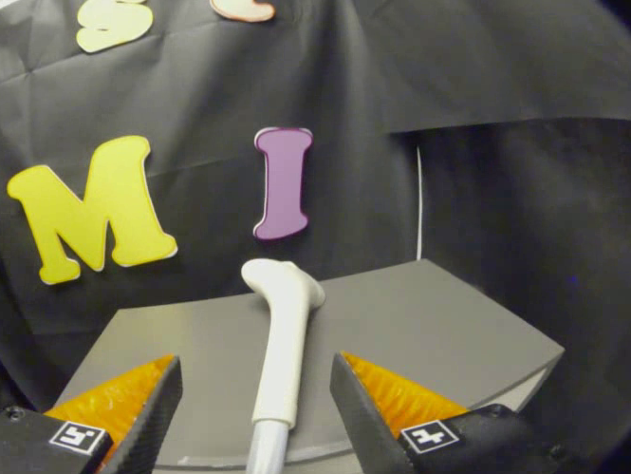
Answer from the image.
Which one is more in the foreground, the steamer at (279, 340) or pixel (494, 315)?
the steamer at (279, 340)
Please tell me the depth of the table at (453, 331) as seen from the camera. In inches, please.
about 12.6 inches
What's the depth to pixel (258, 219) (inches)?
about 28.6 inches
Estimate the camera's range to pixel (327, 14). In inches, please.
about 23.1 inches
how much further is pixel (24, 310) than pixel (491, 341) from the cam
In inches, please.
about 7.9 inches
